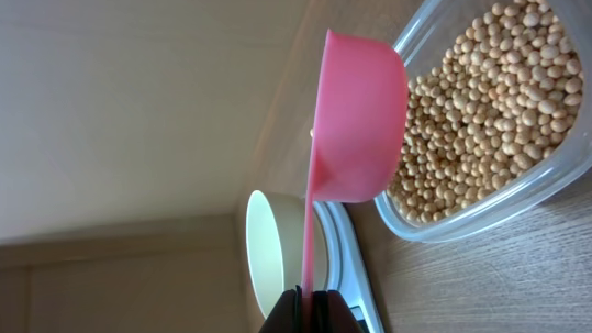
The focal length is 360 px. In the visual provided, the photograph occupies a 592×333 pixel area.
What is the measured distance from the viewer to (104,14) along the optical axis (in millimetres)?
487

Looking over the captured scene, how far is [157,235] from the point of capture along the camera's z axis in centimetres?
117.8

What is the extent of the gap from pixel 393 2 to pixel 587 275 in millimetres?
269

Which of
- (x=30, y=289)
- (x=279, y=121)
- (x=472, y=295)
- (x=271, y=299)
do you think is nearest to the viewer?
(x=472, y=295)

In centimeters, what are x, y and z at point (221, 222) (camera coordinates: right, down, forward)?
(-25.7, 19.5, 124.6)

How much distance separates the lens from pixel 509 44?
18.2cm

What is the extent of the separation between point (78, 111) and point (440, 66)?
638 millimetres

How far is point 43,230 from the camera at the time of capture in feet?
3.481

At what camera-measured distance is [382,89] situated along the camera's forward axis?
12.1cm

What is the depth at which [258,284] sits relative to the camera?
0.505 m

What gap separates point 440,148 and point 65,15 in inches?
19.86

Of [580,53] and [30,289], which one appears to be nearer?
[580,53]

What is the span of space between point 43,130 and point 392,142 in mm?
744

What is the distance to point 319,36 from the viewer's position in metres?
0.495

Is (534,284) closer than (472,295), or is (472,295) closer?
(534,284)

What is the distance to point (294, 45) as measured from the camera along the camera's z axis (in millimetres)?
585

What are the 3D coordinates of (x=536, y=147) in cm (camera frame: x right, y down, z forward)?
(11.8, -0.9, 16.8)

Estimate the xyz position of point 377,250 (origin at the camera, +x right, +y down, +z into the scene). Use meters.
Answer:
(0.090, 0.092, 0.385)

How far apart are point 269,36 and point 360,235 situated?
13.85 inches

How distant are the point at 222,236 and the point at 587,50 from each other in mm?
1199

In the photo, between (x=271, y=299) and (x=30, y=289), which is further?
(x=30, y=289)

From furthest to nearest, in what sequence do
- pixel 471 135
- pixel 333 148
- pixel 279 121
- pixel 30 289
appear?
1. pixel 30 289
2. pixel 279 121
3. pixel 471 135
4. pixel 333 148

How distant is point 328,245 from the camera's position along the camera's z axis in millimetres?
413
